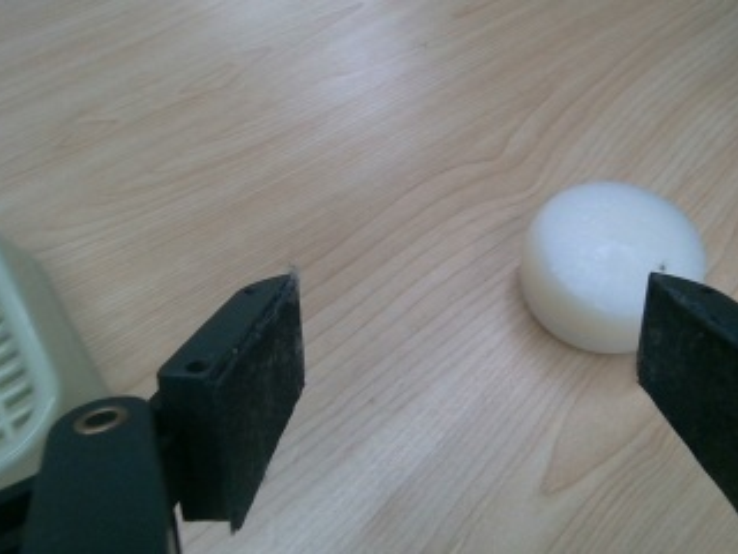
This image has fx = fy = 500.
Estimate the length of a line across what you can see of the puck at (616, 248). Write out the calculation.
True span ≈ 6.8 cm
Endpoints: (543, 327), (663, 199)
Apparent span = sqrt((663 - 543)^2 + (327 - 199)^2) = 175 px
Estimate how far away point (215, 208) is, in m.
0.24
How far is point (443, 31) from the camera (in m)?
0.31
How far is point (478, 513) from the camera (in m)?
0.17
